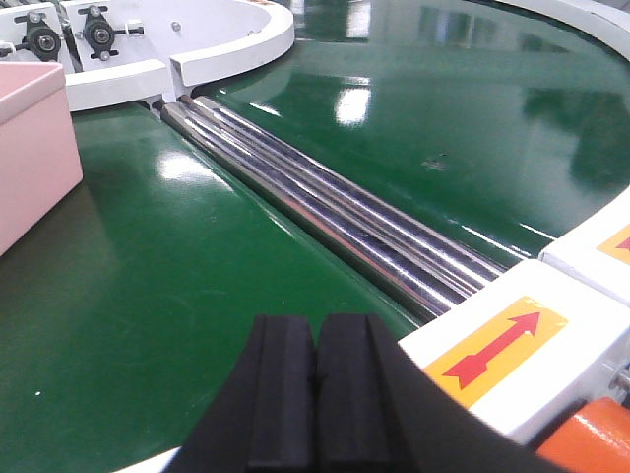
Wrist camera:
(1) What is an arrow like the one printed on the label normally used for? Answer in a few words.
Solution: Showing a direction
(2) I'm checking: the pink bin located at (x=34, y=148) further than 900 mm from the camera?
Solution: no
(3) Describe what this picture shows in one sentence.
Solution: A dark gripper reaches over a shiny green surface with metal rods across it, a pink box-like object at the left, and white parts with printed labels at the right.
(4) Measure the point at (x=65, y=402) to the pink bin located at (x=34, y=148), straight line.
Solution: Close to 204 mm.
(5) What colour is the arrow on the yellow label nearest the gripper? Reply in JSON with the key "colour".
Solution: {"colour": "red"}
(6) Compute the norm of the vector from the point at (x=13, y=219) to the point at (x=345, y=200).
Solution: 255 mm
